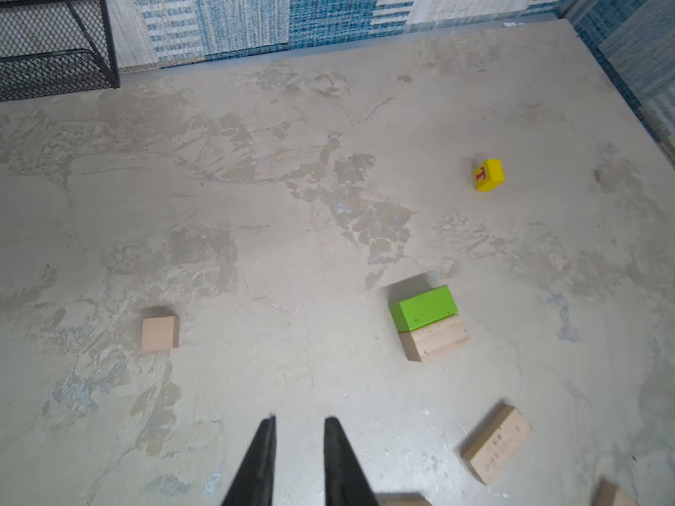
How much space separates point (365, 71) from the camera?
17.16 inches

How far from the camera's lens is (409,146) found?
0.413m

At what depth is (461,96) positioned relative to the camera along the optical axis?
0.463m

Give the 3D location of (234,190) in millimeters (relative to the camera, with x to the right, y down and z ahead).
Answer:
(-129, -72, 336)

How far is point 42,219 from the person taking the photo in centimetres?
27.6

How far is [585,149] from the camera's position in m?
0.484

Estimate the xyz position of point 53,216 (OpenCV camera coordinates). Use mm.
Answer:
(-320, -38, 280)

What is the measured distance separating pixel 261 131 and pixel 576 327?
1.498ft

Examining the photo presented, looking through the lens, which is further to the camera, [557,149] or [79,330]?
[557,149]

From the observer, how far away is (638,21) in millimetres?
541

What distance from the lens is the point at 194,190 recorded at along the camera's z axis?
1.066 feet

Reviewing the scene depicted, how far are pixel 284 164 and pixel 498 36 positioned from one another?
0.457 meters

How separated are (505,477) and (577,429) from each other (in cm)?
10.2

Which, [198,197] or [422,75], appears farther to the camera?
[422,75]

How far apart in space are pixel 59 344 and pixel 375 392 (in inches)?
12.77

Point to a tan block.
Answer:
[612,497]

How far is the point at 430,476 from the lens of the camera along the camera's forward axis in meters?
0.303
